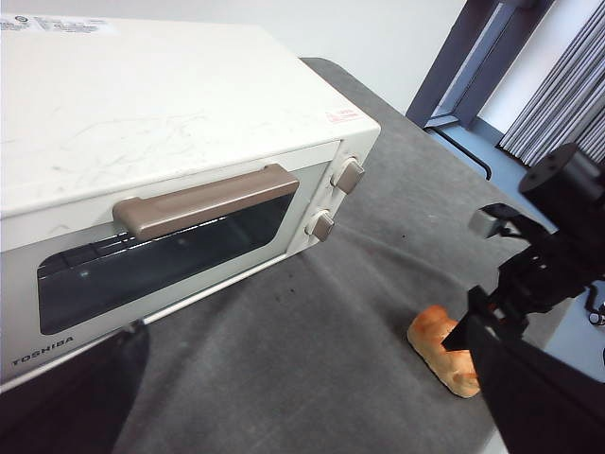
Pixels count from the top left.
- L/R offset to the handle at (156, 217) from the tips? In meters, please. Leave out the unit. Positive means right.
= -0.092
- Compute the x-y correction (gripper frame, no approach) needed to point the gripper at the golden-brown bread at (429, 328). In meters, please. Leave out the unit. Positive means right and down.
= +0.141, +0.219
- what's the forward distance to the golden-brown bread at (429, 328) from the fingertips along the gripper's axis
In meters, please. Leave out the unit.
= 0.330
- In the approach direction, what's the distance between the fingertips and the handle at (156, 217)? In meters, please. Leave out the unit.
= 0.136
